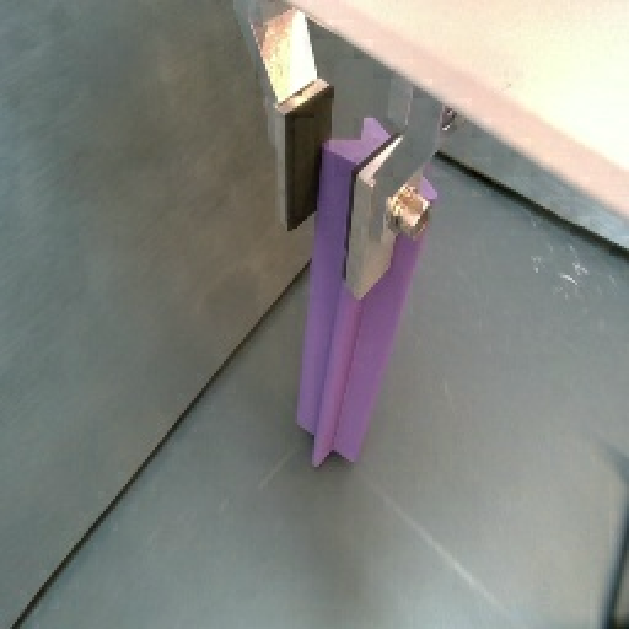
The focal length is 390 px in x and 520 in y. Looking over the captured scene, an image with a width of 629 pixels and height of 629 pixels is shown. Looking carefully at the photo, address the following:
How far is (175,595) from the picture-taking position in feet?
0.715

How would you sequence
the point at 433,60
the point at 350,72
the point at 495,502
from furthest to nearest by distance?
the point at 350,72
the point at 495,502
the point at 433,60

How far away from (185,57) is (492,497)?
29.7cm

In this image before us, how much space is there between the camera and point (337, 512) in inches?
9.31

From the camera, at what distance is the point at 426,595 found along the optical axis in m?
0.214

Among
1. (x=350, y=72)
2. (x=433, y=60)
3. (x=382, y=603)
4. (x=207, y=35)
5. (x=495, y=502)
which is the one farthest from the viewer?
(x=350, y=72)

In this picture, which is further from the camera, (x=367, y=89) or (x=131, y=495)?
(x=367, y=89)

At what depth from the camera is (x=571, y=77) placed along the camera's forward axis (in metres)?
0.062

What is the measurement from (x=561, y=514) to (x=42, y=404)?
30.9 centimetres

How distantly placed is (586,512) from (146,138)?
327mm

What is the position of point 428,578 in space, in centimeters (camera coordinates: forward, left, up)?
(21.8, -7.0, -11.2)

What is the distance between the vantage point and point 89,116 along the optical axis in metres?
0.231

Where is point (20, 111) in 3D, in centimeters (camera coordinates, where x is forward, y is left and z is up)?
(21.2, 15.9, 8.6)

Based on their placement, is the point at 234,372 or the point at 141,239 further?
the point at 234,372

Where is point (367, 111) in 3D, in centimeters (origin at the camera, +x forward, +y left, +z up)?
(35.5, -5.6, 14.3)

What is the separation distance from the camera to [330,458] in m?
0.252

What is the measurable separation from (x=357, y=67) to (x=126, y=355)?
0.267 metres

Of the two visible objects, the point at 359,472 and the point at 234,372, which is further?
the point at 234,372

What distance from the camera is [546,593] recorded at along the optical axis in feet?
0.697

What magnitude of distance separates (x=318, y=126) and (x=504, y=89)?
84 mm

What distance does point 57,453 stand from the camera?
0.723ft

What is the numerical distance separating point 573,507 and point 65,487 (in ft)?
0.999

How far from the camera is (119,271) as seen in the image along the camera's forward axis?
9.43 inches
